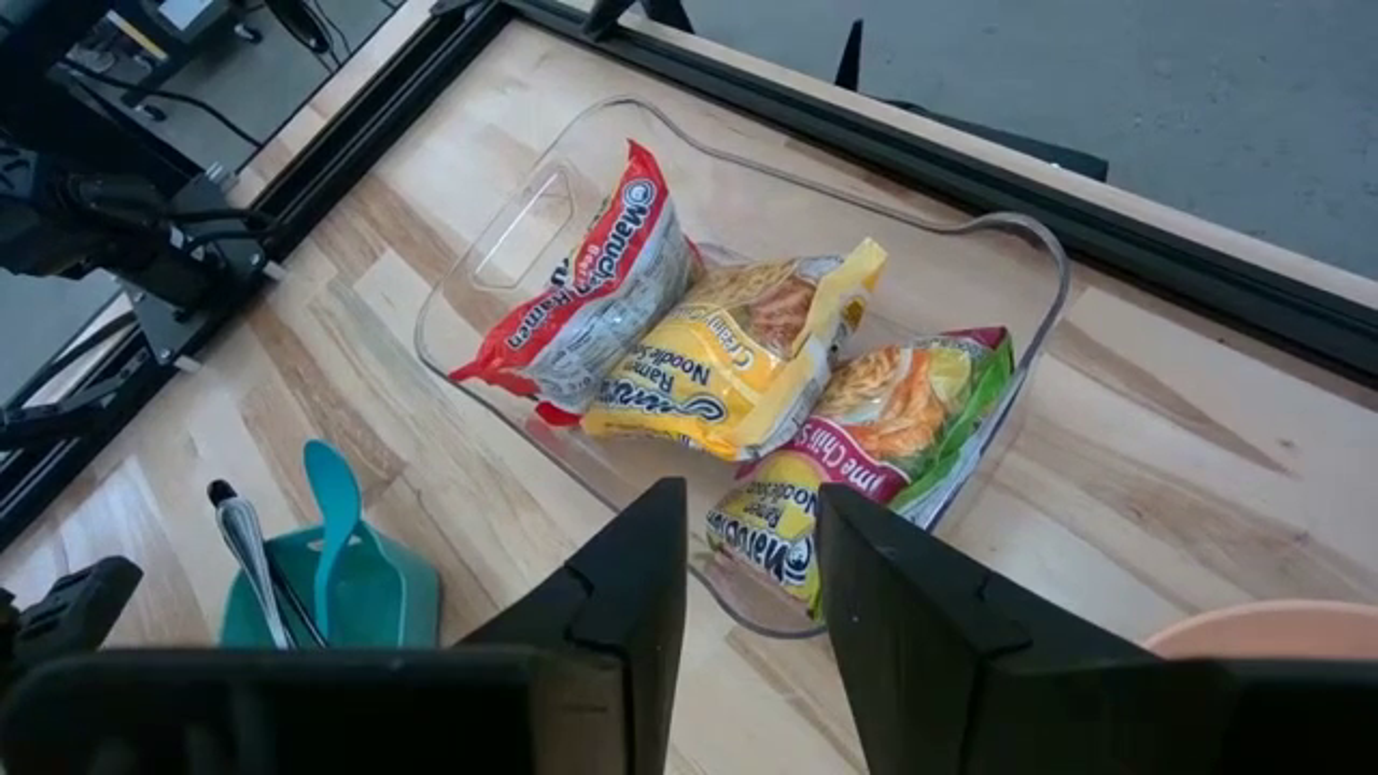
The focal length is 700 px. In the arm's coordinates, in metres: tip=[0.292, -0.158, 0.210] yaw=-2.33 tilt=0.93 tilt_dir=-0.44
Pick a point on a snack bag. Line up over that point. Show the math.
Snack bag: pixel (715, 386)
Going straight down, the gripper lands at: (917, 675)
Offset right in the image ~ -0.057 m
Offset up in the image ~ 0.105 m
Image right, in the arm's axes = (cos(yaw), sin(yaw)) = (cos(-2.33), sin(-2.33)) = (-0.688, -0.725)
Image up, in the arm's axes = (-sin(yaw), cos(yaw)) = (0.725, -0.688)
Move = offset right * image right + offset up * image up = -0.057 * (-0.688, -0.725) + 0.105 * (0.725, -0.688) = (0.115, -0.031) m
Target = tip + move = (0.292, -0.158) + (0.115, -0.031) = (0.407, -0.189) m
Length of the move = sqrt(0.115**2 + (-0.031)**2) = 0.119 m
Lined up already (within 0.02 m)? 0.119 >= 0.02, so no
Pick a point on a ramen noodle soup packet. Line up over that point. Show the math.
Ramen noodle soup packet: pixel (907, 401)
Going straight down, the gripper lands at: (917, 675)
Offset right in the image ~ 0.018 m
Offset up in the image ~ 0.078 m
Image right, in the arm's axes = (cos(yaw), sin(yaw)) = (cos(-2.33), sin(-2.33)) = (-0.688, -0.725)
Image up, in the arm's axes = (-sin(yaw), cos(yaw)) = (0.725, -0.688)
Move = offset right * image right + offset up * image up = 0.018 * (-0.688, -0.725) + 0.078 * (0.725, -0.688) = (0.044, -0.067) m
Target = tip + move = (0.292, -0.158) + (0.044, -0.067) = (0.336, -0.225) m
Length of the move = sqrt(0.044**2 + (-0.067)**2) = 0.080 m
Lined up already (within 0.02 m)? 0.080 >= 0.02, so no
